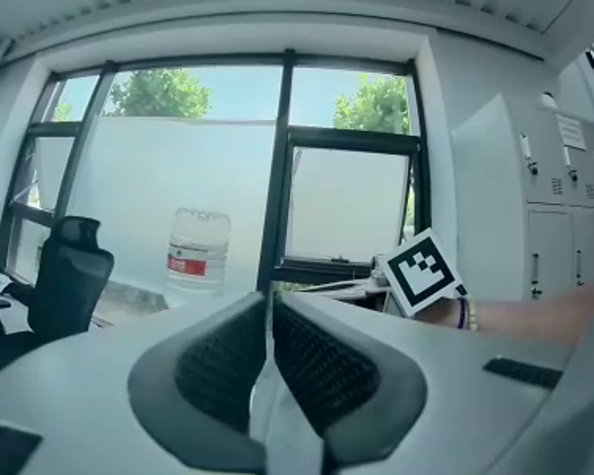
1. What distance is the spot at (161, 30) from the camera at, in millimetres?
Around 1203 millimetres.
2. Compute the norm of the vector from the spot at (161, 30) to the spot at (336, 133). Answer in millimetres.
Best guess: 1606 millimetres.
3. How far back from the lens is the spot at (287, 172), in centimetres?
About 147.8 centimetres.
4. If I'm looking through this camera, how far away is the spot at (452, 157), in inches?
I'd say 47.2 inches.
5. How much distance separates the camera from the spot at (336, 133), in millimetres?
It's roughly 1500 millimetres from the lens.
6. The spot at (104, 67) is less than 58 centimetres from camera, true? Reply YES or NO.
NO
